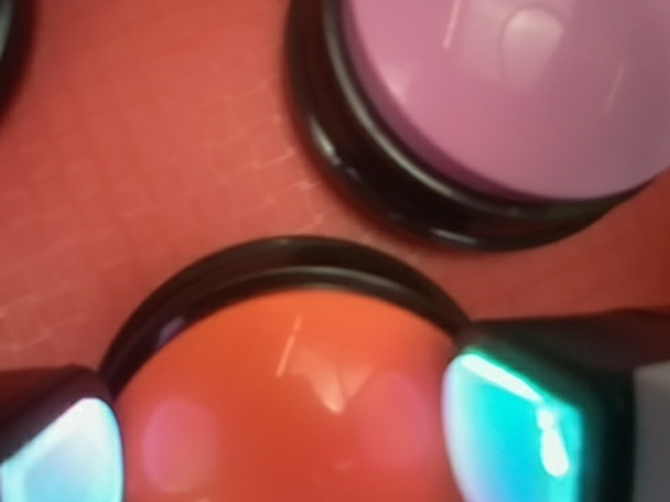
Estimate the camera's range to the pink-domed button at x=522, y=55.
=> ~7.0 cm.
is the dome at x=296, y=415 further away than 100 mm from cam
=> No.
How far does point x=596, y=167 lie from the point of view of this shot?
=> ~7.3 cm.
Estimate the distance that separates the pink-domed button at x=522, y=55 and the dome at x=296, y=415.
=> ~6.6 cm.
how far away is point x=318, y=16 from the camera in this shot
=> ~7.7 cm.
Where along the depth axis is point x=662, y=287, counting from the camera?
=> ~11.2 cm.
